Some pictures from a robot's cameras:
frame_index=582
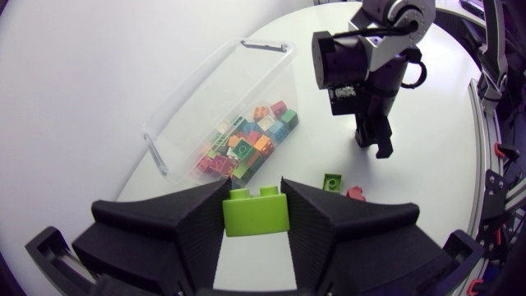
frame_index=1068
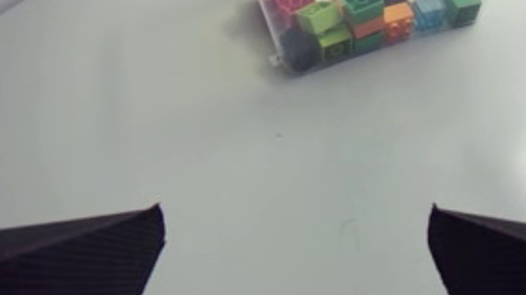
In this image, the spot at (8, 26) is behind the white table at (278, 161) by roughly 206 mm.
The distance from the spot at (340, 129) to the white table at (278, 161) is 63 mm.
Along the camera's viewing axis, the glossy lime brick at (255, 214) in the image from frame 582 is 83 mm out.
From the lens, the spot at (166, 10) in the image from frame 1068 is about 501 mm away.
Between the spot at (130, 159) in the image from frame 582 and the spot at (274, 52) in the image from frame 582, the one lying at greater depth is the spot at (130, 159) in the image from frame 582.
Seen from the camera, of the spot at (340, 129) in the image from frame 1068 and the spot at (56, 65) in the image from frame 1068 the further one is the spot at (56, 65) in the image from frame 1068.
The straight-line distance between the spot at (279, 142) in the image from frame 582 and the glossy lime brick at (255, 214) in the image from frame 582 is 311 mm.
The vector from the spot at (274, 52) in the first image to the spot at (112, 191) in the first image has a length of 683 mm.
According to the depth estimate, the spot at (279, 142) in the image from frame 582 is 390 mm from the camera.
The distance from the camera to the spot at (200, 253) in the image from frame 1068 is 338 mm.
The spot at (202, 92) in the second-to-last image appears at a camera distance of 382 mm.
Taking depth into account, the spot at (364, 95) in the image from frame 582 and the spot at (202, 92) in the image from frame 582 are 311 mm apart.
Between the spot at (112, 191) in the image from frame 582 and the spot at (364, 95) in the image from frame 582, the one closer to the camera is the spot at (364, 95) in the image from frame 582.
